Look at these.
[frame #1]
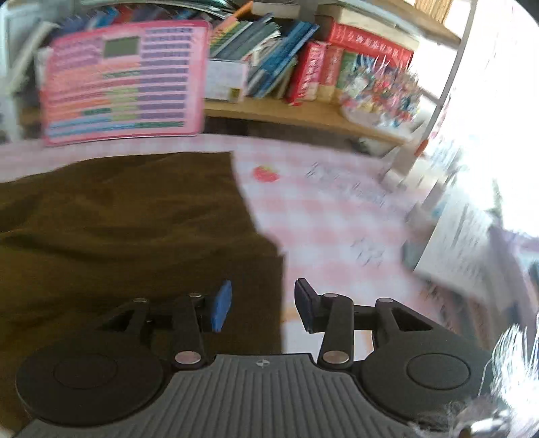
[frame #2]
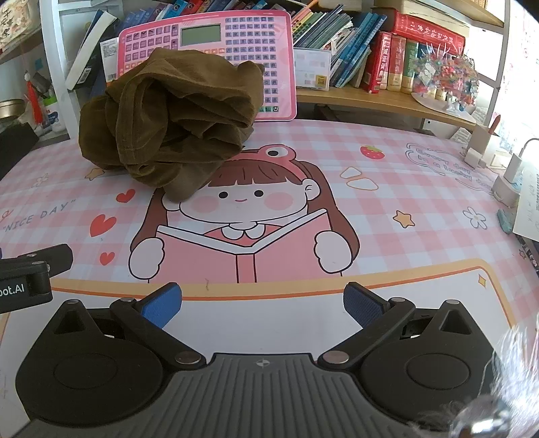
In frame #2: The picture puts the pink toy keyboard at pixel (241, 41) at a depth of 13 inches.
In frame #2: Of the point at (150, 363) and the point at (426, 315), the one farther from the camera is the point at (426, 315).
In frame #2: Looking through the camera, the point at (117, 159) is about 10 inches away.
